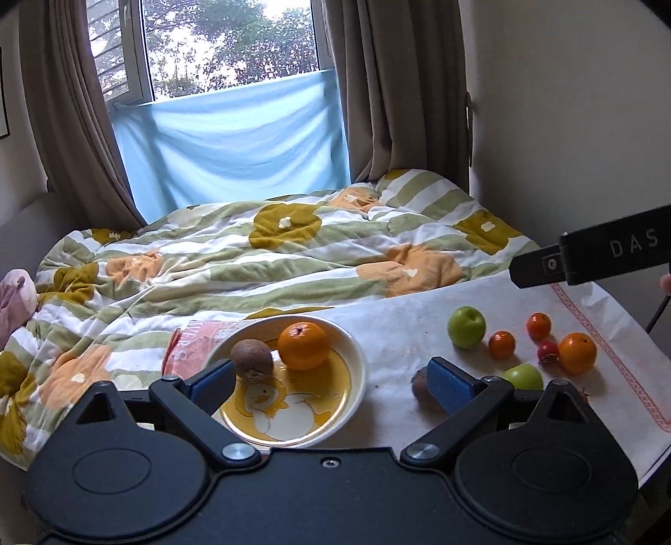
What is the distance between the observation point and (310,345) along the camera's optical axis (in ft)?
1.172

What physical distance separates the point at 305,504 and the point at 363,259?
87.3cm

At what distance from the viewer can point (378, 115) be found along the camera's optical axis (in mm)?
1147

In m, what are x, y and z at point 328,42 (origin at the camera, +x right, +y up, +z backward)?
(-0.006, 1.194, -1.156)

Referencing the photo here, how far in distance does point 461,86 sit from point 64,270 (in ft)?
6.272

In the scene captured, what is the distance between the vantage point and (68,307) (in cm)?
75.0

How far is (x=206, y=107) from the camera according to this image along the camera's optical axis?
1.253m

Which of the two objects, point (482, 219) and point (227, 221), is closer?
point (482, 219)

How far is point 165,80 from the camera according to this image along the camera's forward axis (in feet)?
3.741

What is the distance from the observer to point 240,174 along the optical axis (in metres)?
1.484

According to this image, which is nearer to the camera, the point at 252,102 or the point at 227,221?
the point at 227,221

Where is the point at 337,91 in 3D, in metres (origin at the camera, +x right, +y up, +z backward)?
(0.037, 0.983, -1.314)

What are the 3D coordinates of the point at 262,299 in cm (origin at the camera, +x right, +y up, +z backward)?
(-18.1, -2.4, -82.1)

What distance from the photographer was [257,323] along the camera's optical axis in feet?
1.356

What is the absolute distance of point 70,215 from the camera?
3.849 ft

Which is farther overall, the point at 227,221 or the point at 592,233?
the point at 227,221

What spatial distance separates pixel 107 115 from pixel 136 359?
121.8 centimetres

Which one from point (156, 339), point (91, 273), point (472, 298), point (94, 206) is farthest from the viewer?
point (94, 206)

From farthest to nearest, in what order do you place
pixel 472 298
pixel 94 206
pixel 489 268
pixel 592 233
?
pixel 94 206
pixel 489 268
pixel 472 298
pixel 592 233

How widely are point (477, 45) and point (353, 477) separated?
1.627m

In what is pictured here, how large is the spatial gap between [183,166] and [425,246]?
1264 mm

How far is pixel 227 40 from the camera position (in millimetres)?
1097

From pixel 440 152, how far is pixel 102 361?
1.629 meters
